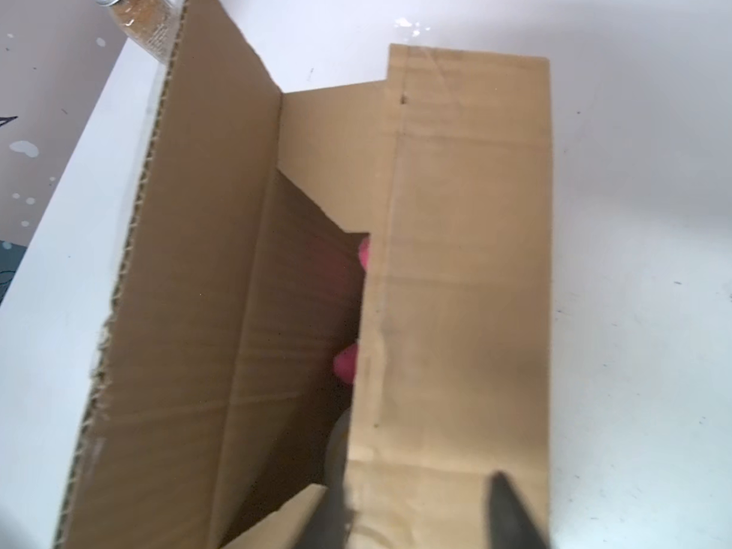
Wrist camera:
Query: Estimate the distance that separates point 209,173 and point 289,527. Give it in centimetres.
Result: 12.6 centimetres
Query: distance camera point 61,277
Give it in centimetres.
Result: 51.0 centimetres
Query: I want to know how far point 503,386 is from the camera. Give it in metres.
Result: 0.129 metres
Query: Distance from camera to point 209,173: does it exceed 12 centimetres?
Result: yes
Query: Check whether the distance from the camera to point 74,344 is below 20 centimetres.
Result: no
